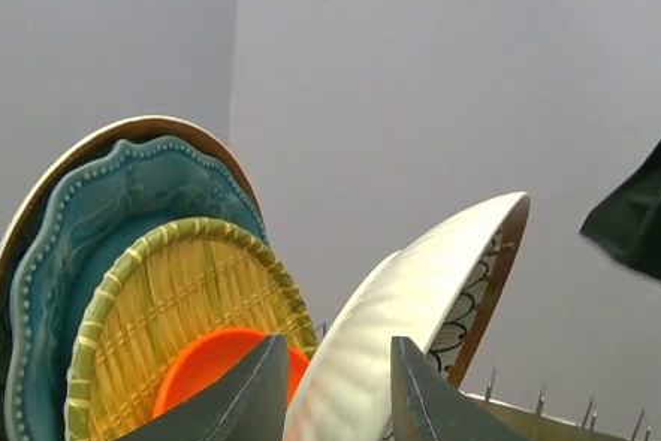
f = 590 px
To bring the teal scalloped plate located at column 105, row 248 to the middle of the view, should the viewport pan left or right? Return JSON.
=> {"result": "left"}
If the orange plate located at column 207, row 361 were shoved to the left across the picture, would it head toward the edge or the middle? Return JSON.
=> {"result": "the edge"}
